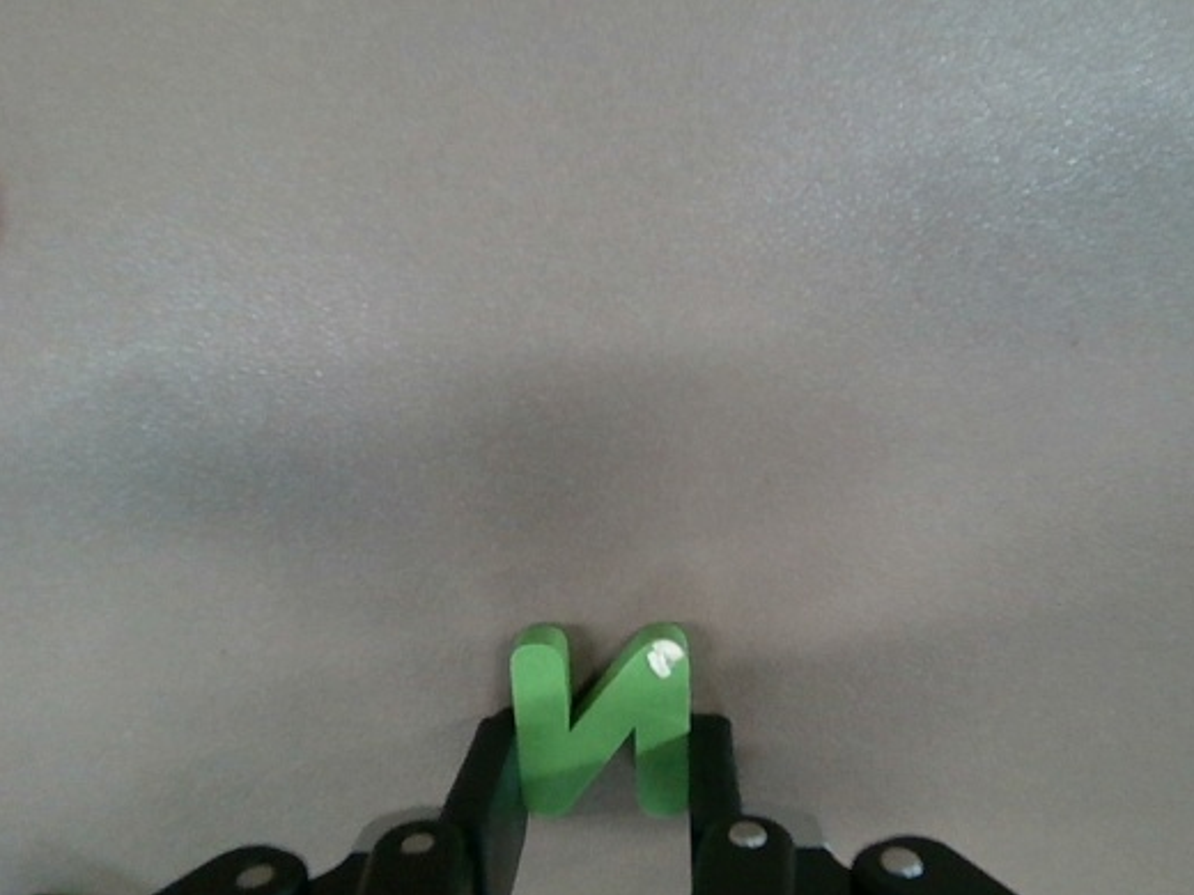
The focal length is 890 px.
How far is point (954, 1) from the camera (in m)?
0.14
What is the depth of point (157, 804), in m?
0.16
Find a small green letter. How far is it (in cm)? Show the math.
Position in the image: (644, 696)
Edge pixels: (517, 719), (689, 719)
Size in the image = 689 − 517 = 172 px
Real size ≈ 2.9 cm
Distance = focal length × real size ÷ size in the image = 890 × 2.9 ÷ 172 = 15.0 cm
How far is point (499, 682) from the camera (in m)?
0.16
